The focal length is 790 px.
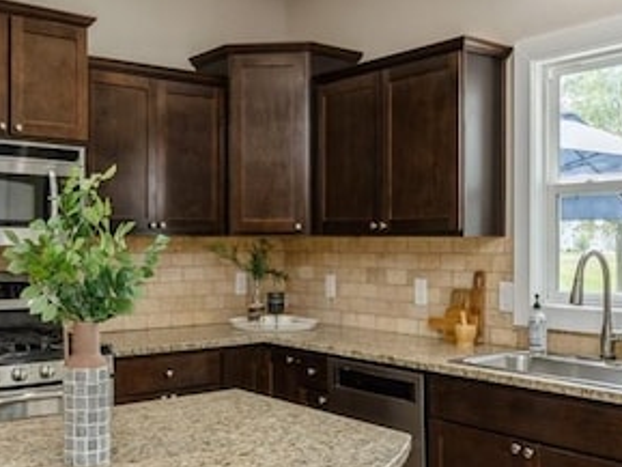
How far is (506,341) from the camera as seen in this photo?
363cm

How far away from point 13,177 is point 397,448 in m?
2.36

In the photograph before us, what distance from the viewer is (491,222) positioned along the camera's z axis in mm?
3645

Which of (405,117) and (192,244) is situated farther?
(192,244)

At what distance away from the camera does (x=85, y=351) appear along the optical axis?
1.64 meters

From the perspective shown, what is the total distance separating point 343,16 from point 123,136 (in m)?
1.51

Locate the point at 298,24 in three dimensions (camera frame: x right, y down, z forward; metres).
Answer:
(-0.09, -1.32, 5.00)

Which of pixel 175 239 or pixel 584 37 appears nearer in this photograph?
pixel 584 37

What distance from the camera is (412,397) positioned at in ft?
10.8

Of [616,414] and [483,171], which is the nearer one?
[616,414]

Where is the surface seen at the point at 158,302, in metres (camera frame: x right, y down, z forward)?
(-0.88, 0.39, 4.45)

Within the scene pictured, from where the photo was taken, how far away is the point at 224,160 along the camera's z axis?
4.29m

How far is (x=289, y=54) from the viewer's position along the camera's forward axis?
167 inches

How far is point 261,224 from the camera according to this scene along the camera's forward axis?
4249mm

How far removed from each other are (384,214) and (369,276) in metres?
0.61

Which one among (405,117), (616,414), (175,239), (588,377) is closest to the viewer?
(616,414)

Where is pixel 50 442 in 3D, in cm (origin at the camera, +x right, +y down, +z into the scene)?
(-63, 50, 186)

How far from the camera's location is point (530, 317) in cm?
347

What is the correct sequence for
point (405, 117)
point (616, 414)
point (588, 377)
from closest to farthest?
point (616, 414) → point (588, 377) → point (405, 117)

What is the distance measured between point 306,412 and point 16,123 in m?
2.04

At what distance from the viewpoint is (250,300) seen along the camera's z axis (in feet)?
15.8

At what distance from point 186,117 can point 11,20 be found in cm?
105

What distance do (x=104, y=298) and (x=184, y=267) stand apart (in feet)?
9.79
